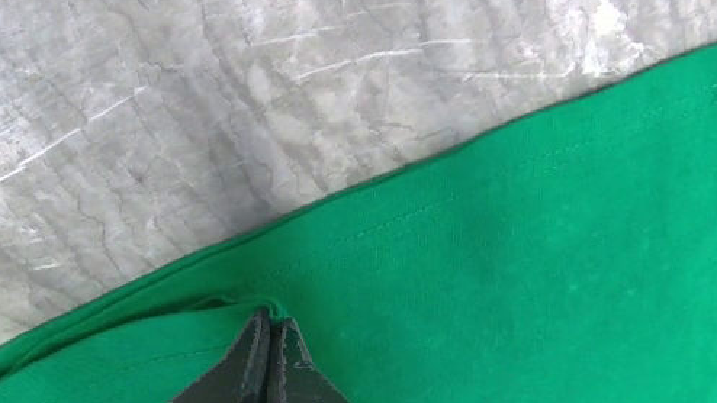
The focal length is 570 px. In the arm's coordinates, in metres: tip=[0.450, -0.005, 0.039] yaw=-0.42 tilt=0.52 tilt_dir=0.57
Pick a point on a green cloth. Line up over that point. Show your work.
Green cloth: at (553, 280)
Spot straight below the gripper: (255, 286)
Gap right in the image ≈ 0.107 m
Gap up in the image ≈ -0.011 m
Image right, in the arm's axes = (cos(yaw), sin(yaw)) = (cos(-0.42), sin(-0.42)) = (0.913, -0.408)
Image up, in the arm's axes = (-sin(yaw), cos(yaw)) = (0.408, 0.913)
Move = gap right × image right + gap up × image up = 0.107 × (0.913, -0.408) + (-0.011) × (0.408, 0.913) = (0.093, -0.054) m
Goal = tip + move = (0.450, -0.005) + (0.093, -0.054) = (0.543, -0.059) m
Length of the move = √(0.093² + (-0.054)²) = 0.108 m
Lined up to begin with (within 0.02 m)? 0.108 ≥ 0.02, so no
